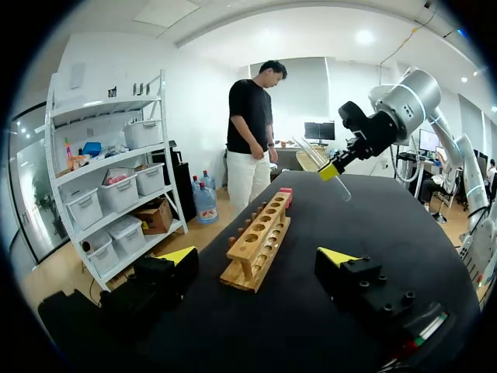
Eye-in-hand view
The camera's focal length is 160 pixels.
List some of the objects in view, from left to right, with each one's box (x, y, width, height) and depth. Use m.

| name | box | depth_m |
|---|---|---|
| white plastic storage bin | [99, 175, 40, 37] | 0.911 |
| white metal shelf | [101, 219, 81, 64] | 1.255 |
| white plastic storage bin | [108, 215, 38, 40] | 1.010 |
| white plastic storage bin | [123, 120, 40, 30] | 1.064 |
| brown cardboard box | [132, 197, 41, 38] | 1.310 |
| white plastic storage bin | [135, 163, 30, 33] | 1.213 |
| blue water jug | [192, 175, 8, 18] | 1.927 |
| blue water jug | [193, 182, 25, 42] | 1.775 |
| blue water jug | [200, 170, 16, 21] | 2.291 |
| wooden test tube rack | [220, 192, 70, 100] | 0.215 |
| black computer monitor | [304, 122, 31, 22] | 2.506 |

